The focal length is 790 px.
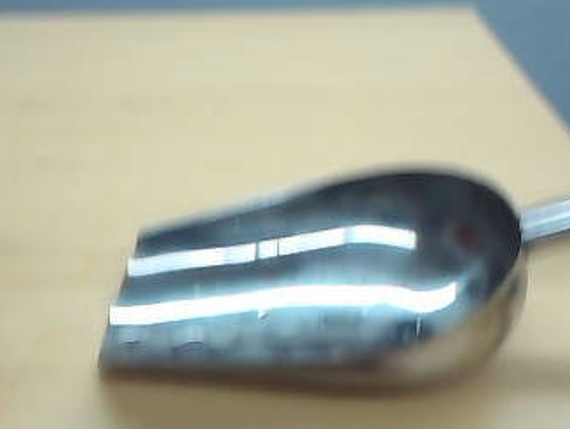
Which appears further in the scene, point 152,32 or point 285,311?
point 152,32

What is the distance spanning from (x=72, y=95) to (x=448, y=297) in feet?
1.10

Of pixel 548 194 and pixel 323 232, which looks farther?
pixel 548 194

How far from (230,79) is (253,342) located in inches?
12.34

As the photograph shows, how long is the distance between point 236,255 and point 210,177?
118mm

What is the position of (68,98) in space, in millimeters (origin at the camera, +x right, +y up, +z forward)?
(-144, 77, 533)

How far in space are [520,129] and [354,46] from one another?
0.584 feet

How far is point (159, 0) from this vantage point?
164.4 cm

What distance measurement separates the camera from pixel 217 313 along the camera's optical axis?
30.1cm

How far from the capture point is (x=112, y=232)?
39.4cm

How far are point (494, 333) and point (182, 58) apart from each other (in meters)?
0.39

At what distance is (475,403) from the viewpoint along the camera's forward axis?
294 millimetres

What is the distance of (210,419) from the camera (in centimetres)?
28.8

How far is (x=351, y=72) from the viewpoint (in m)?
0.58

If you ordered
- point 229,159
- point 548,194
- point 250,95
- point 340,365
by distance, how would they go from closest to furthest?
point 340,365
point 548,194
point 229,159
point 250,95

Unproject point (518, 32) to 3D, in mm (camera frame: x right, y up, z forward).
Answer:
(508, 396, 1726)

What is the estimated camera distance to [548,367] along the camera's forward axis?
31.1cm

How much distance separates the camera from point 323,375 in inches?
11.14

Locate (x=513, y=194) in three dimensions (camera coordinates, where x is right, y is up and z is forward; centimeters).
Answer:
(12.3, 1.1, 42.5)

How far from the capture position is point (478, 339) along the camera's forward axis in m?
0.28

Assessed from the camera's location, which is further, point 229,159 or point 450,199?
point 229,159

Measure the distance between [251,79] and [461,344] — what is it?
1.095ft

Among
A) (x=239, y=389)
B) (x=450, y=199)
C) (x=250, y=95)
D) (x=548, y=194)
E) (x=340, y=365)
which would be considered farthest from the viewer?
(x=250, y=95)
